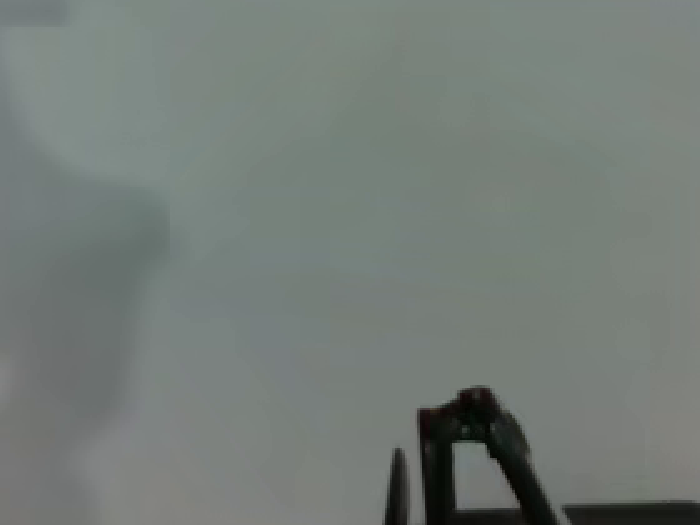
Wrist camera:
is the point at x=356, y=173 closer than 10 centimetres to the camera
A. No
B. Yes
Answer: A.
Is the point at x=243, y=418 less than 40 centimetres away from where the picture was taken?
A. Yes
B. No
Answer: A.
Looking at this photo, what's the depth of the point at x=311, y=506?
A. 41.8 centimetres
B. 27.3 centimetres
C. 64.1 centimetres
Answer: B.
